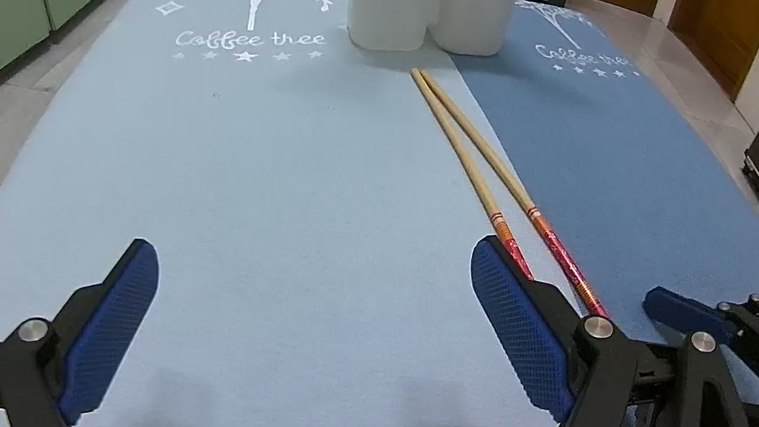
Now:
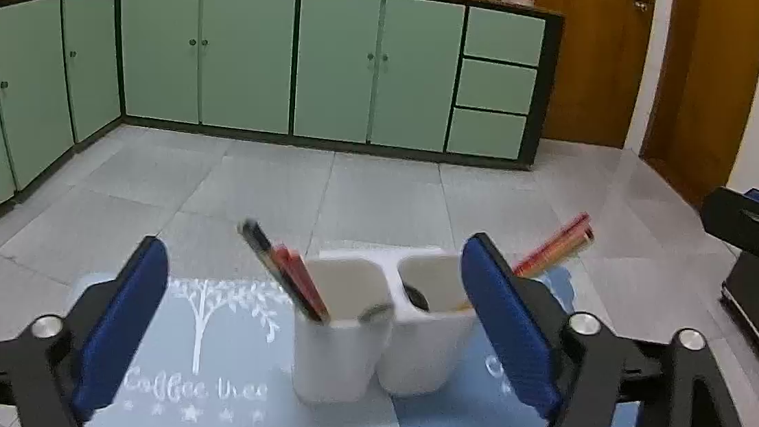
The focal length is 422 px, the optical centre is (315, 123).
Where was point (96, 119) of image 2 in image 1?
out of view
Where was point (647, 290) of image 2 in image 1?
hidden
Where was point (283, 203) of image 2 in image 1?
hidden
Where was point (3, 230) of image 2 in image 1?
[39, 67]
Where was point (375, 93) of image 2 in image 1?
out of view
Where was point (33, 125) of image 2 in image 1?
out of view
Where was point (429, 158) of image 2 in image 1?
out of view
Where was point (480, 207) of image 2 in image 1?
hidden
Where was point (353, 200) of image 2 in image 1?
hidden
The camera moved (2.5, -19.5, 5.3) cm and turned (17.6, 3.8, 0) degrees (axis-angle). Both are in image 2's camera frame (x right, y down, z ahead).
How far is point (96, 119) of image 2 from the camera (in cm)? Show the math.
In image 1: out of view, so can't triangulate
Depth ~ 188.3 cm
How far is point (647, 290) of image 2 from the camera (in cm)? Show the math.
In image 1: hidden, so can't triangulate
Depth ~ 105.6 cm
